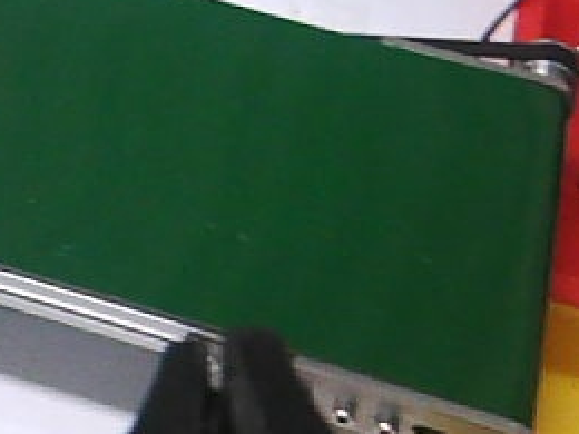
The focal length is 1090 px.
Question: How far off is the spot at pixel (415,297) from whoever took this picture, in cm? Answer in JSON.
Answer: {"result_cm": 36.9}

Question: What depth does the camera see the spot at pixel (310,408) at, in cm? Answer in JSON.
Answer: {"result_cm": 9.5}

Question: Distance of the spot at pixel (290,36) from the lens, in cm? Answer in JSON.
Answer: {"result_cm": 43.3}

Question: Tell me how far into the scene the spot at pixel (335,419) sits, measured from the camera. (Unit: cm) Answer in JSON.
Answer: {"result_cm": 35.5}

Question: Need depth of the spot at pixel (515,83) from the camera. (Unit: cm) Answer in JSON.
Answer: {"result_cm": 43.3}

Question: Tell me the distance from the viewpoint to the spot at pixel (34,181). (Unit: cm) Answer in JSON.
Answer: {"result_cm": 37.5}

